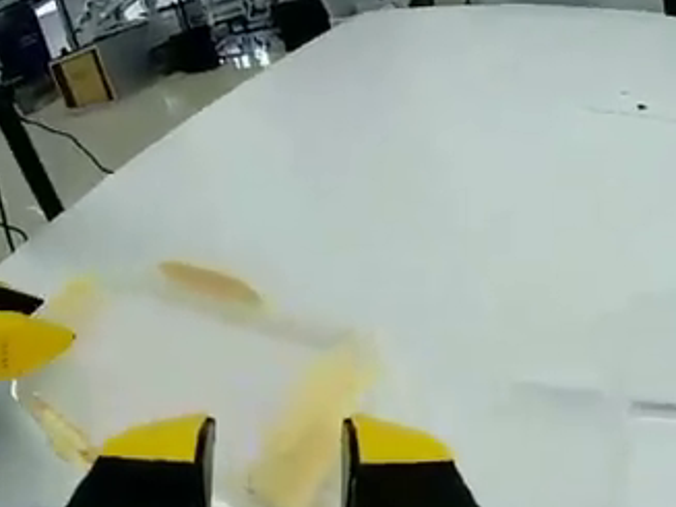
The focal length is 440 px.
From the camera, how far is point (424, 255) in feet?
0.756

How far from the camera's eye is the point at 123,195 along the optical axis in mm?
362

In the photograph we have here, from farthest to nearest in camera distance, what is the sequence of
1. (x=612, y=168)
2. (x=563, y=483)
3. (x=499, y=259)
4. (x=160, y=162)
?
(x=160, y=162), (x=612, y=168), (x=499, y=259), (x=563, y=483)

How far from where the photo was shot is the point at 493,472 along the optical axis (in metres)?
0.135

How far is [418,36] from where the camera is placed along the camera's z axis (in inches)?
23.58

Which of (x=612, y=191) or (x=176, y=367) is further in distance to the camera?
(x=612, y=191)

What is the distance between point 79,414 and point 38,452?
1.23 inches

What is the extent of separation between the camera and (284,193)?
1.011ft

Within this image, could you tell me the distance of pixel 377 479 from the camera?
0.086 meters

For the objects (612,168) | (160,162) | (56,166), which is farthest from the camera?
(56,166)

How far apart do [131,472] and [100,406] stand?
12.9 cm

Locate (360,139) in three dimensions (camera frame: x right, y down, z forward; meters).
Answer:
(0.020, -0.094, 0.353)

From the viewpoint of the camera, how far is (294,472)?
150mm

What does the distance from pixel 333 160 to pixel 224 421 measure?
0.723ft

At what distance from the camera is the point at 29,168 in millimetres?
525

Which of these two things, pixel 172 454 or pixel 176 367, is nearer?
pixel 172 454

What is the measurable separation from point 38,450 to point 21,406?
0.122ft

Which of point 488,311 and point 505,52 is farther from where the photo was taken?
point 505,52

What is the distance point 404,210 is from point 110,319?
0.190 meters

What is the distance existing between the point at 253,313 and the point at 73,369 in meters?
0.108

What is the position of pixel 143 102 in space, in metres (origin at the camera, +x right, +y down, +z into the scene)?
(-1.650, -1.284, 3.301)

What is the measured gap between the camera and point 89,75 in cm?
350.4

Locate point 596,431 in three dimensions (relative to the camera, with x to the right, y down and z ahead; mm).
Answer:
(100, 69, 135)
